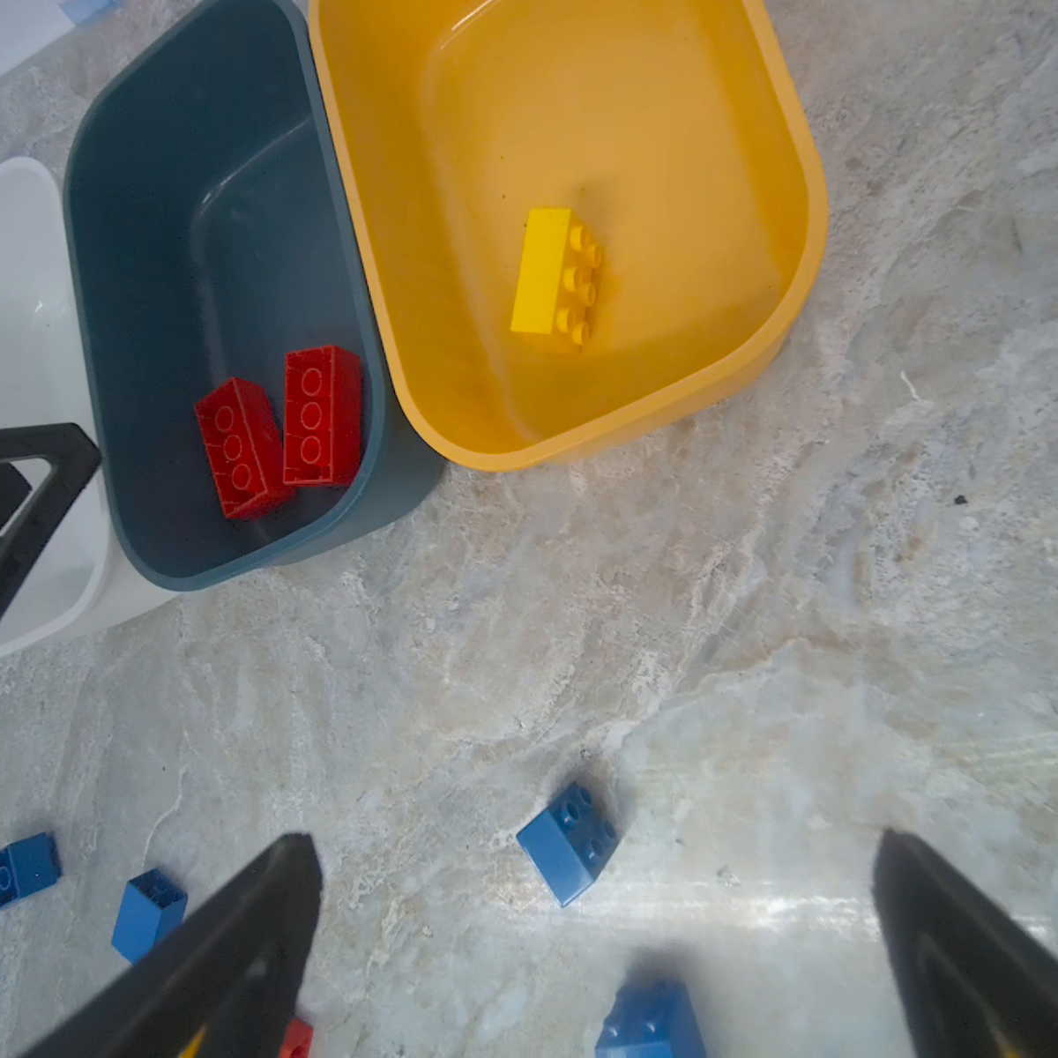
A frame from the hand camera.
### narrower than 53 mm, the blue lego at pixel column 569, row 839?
Yes.

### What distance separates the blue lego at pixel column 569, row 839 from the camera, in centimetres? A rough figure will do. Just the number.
24

